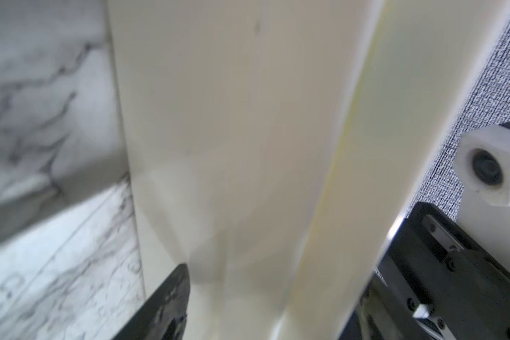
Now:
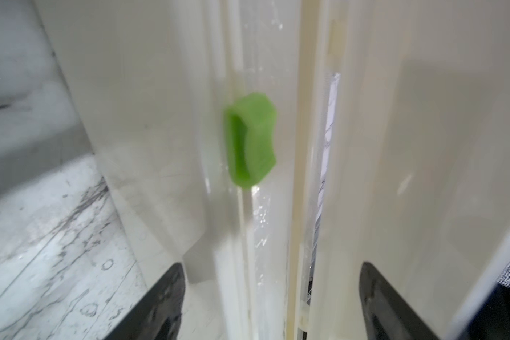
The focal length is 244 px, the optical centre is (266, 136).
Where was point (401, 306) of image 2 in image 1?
on the gripper
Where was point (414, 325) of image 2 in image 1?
on the gripper
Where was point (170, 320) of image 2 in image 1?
on the gripper
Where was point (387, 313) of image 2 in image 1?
on the gripper
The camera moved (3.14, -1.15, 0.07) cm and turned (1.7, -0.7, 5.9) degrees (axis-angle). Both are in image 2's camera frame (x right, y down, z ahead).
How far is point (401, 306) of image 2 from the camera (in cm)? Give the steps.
In image 1: it moves with the camera, so can't triangulate
Depth ≈ 7.3 cm
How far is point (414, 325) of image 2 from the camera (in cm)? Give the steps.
In image 1: it moves with the camera, so can't triangulate
Depth ≈ 6.7 cm
